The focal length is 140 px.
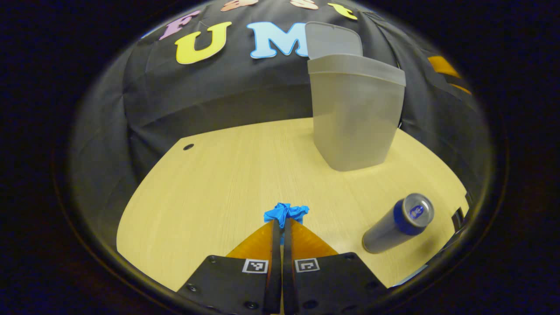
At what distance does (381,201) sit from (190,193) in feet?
1.611

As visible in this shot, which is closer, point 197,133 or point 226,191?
point 226,191

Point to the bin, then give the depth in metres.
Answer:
[355, 118], 0.253 metres

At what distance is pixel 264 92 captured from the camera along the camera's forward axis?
2.239 ft

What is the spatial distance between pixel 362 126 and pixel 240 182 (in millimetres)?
337

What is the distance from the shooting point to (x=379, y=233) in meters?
0.141

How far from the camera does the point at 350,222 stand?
22.1 centimetres

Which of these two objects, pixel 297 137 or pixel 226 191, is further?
pixel 297 137

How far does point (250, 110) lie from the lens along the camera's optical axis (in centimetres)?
73.9

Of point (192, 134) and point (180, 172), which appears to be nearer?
point (180, 172)

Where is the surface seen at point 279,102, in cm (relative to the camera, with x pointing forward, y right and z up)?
(72.8, 0.6, 38.3)

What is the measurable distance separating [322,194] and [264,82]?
0.697 metres

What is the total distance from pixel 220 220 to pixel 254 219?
0.245ft

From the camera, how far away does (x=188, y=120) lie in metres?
0.718

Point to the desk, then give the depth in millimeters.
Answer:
(210, 175), 394 millimeters

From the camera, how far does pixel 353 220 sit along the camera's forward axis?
22.4cm

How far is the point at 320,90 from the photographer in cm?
29.9

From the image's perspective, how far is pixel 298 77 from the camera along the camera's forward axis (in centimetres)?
64.2

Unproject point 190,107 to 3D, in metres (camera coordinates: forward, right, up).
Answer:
(0.669, -0.538, 0.375)
